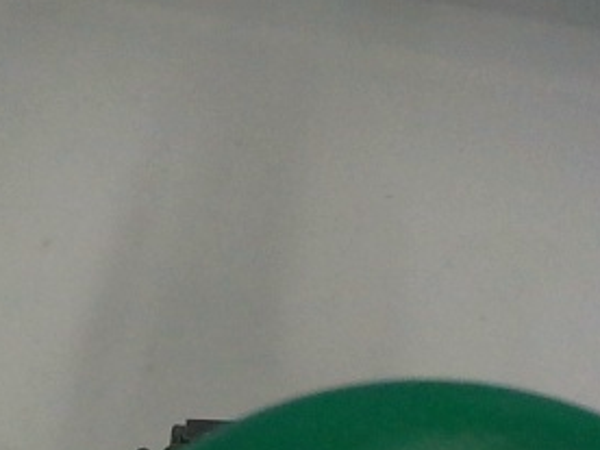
Quick one: the white table seen at (46,116) or the surface at (229,320), which is farther out from the camera? Answer in JSON. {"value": "white table seen at (46,116)"}
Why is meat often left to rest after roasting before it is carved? Resting helps the meat keep more of its juices when it is cut.
Give the depth of the surface at (442,146) relative to the camera. (Unit: mm) Roughly is fine. Answer in JSON. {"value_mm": 369}
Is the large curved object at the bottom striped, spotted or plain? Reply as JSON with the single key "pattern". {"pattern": "plain"}
I want to know how far the surface at (229,320) is from the white table seen at (46,116). (Unit: mm) Roughly is fine. Answer in JSON. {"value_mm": 122}
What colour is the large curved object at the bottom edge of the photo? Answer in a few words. Green
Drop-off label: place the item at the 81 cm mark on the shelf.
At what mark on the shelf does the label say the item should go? The label says it should go at the 81 cm mark.
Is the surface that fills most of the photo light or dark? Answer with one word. Light
